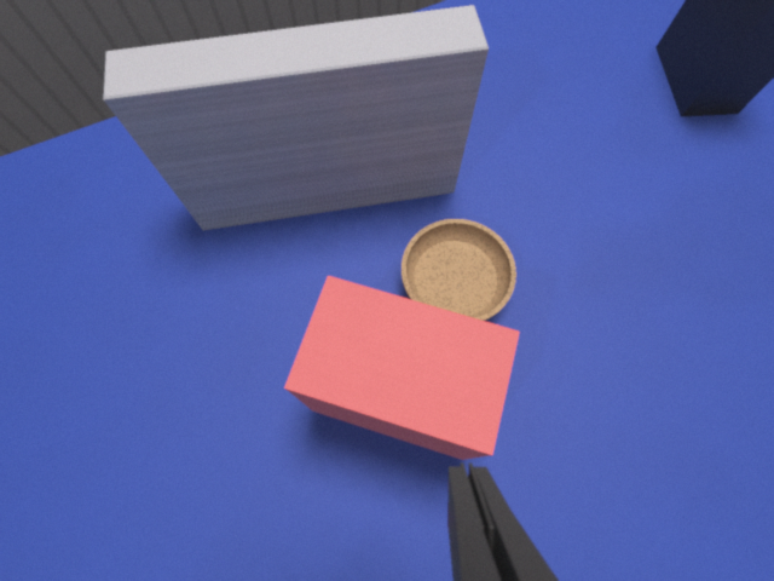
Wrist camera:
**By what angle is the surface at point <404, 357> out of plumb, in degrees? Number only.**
90

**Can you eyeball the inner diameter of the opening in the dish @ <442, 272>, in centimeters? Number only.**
6

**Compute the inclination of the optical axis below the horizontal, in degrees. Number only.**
69

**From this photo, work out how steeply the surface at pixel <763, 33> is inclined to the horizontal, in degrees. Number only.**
90

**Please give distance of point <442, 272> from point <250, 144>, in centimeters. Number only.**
13

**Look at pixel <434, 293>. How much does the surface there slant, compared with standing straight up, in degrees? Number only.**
90

